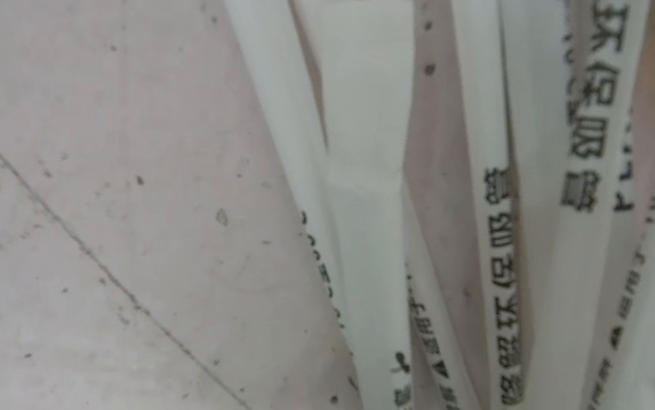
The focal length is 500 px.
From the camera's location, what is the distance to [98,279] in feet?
0.323

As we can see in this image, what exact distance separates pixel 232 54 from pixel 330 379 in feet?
0.212

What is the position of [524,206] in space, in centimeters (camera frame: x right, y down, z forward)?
(3.7, 0.0, 9.4)

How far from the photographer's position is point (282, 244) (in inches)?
3.95

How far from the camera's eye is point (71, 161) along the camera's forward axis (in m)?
0.094

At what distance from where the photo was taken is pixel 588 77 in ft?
0.263

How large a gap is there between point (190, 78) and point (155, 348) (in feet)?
0.167

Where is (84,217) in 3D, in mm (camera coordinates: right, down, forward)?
(-46, 2, 96)

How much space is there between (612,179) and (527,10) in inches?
1.23

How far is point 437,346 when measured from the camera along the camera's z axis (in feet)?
0.346

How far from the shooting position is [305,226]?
0.097 metres

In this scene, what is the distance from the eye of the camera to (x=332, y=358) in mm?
106

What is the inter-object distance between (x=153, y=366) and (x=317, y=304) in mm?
36

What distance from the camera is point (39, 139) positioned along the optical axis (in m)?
0.093

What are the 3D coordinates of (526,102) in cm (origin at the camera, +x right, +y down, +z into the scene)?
(3.6, -1.7, 9.2)

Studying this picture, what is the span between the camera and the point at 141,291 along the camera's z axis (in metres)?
0.100

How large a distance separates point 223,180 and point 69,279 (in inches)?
1.40

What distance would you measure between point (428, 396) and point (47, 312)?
0.266 ft
